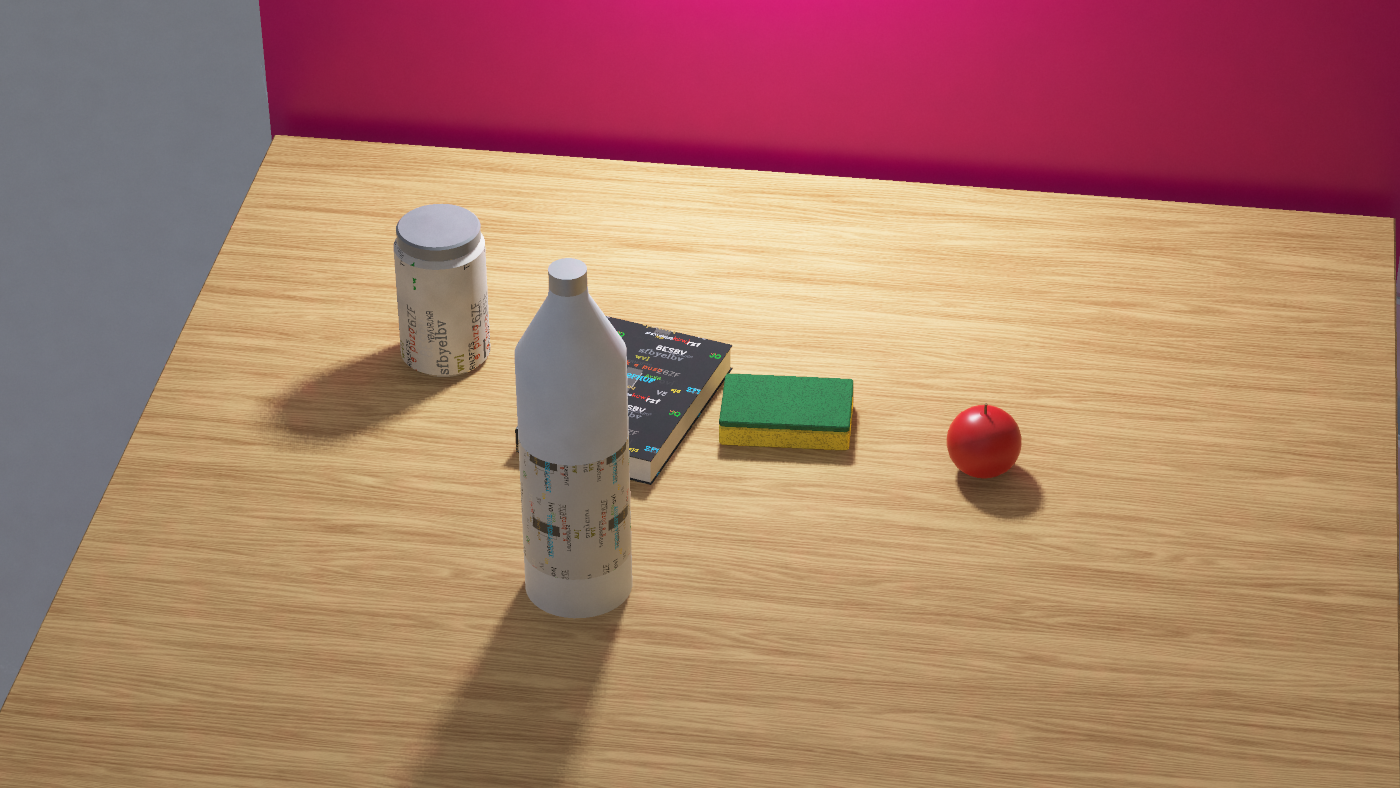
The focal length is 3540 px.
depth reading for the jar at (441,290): 3.1 metres
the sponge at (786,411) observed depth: 3.1 metres
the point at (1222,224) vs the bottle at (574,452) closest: The bottle at (574,452)
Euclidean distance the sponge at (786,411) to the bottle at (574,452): 0.3 metres
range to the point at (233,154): 5.0 metres
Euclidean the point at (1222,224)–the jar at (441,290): 0.8 metres
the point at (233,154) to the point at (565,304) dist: 2.3 metres
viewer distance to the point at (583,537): 2.8 metres
